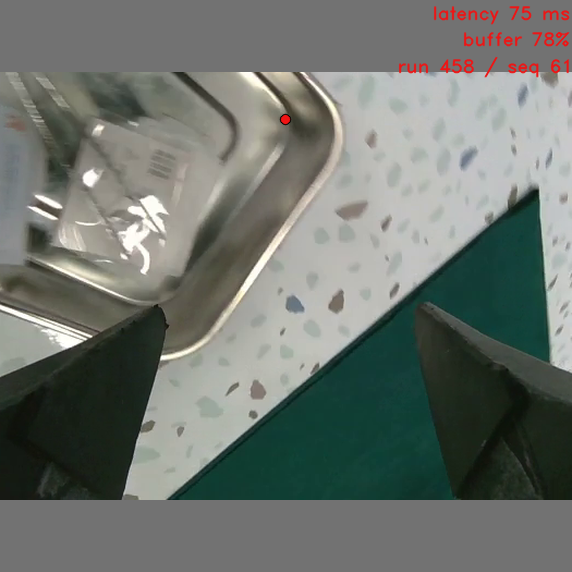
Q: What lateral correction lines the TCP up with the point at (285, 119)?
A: Something like 7 millimetres to the left.
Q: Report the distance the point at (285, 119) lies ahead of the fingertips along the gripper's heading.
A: About 136 millimetres.
